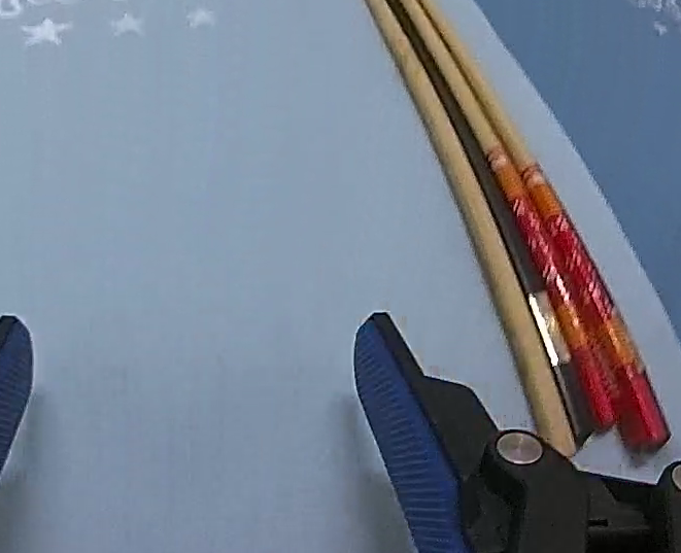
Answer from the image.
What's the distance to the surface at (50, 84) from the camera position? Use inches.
approximately 7 in
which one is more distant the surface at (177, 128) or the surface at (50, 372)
the surface at (177, 128)
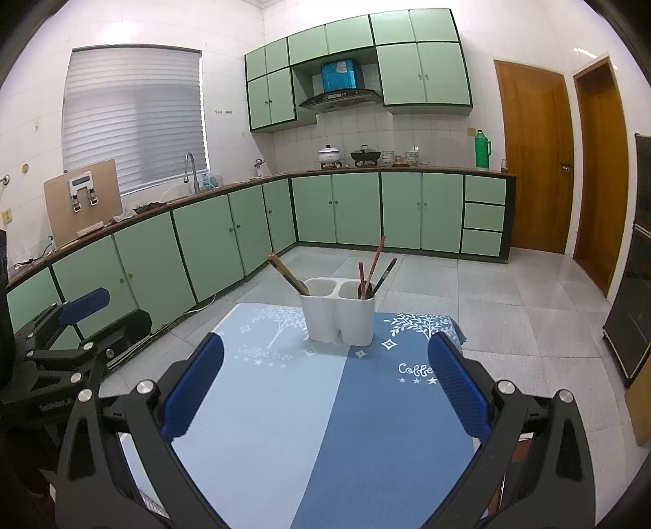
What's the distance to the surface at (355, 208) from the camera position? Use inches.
approximately 89 in
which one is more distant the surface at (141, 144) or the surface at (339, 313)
the surface at (141, 144)
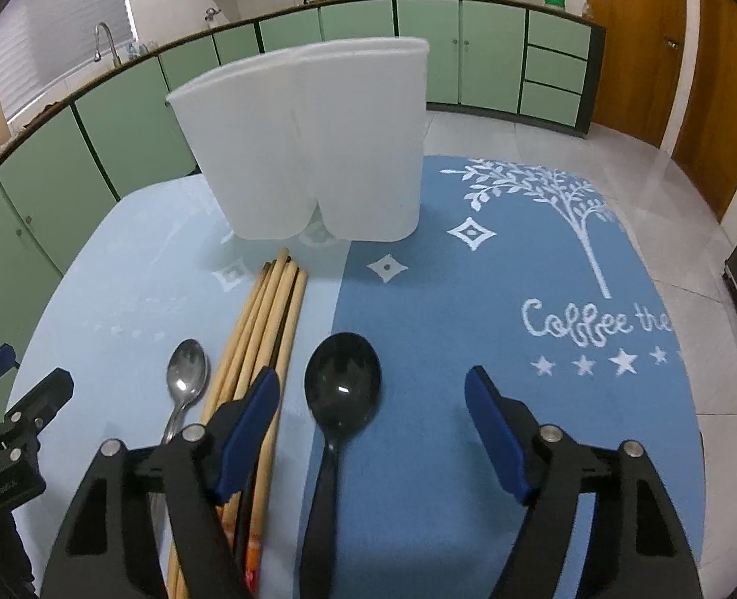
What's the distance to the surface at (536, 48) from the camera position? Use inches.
approximately 43 in
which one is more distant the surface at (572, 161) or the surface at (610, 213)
the surface at (572, 161)
